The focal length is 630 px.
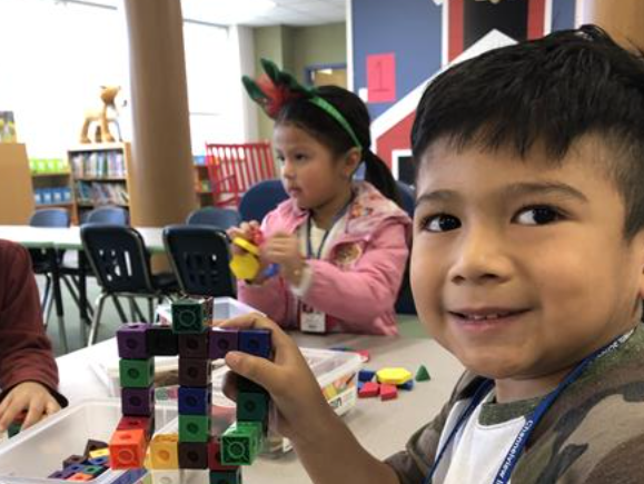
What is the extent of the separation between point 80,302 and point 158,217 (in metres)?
0.89

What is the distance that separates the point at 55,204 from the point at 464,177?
21.4ft

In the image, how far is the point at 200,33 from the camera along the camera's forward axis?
26.1 ft

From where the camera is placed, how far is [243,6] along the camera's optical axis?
711cm

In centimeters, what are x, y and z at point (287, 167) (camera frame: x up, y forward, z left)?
(17, 147, 8)

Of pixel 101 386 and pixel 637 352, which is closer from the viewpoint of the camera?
pixel 637 352

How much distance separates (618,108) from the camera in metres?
0.47

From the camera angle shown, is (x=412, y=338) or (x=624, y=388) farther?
(x=412, y=338)

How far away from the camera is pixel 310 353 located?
1.01 m

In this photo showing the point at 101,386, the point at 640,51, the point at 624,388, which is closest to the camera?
the point at 624,388

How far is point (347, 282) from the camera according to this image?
1.31 m

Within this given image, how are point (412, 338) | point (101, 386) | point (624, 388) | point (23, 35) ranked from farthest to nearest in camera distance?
point (23, 35), point (412, 338), point (101, 386), point (624, 388)

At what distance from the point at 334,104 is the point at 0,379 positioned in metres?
0.91

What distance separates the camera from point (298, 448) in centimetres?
67

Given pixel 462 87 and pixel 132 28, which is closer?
pixel 462 87

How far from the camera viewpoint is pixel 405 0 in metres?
4.24

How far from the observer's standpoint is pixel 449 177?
49 cm

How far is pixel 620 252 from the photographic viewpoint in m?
0.47

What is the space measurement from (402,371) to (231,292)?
1608 millimetres

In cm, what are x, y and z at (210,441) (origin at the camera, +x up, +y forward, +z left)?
(-16, 51, 9)

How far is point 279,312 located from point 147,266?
5.05 feet

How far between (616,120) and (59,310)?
3291 millimetres

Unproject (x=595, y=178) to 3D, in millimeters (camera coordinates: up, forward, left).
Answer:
(46, 457, -200)
